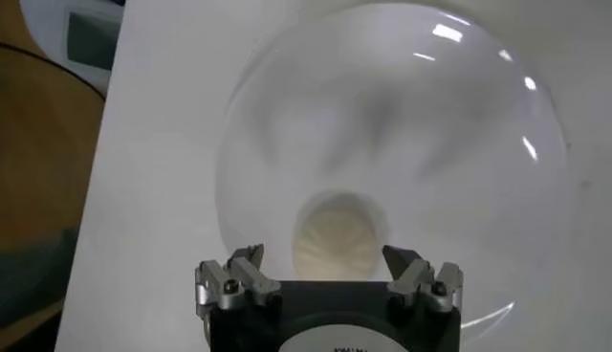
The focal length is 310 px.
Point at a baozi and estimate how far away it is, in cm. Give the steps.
Position in the image: (335, 238)
Endpoints: (294, 244), (376, 244)
Span in the image = 376 - 294 = 82 px
Physical span: about 7.6 cm
Depth = focal length * physical span / span in the image = 310 * 7.6 / 82 = 28.7 cm
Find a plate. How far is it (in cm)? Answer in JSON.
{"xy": [402, 115], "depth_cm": 29.2}
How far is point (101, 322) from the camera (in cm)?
31.9
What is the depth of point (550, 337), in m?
0.30
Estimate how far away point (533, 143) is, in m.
0.28
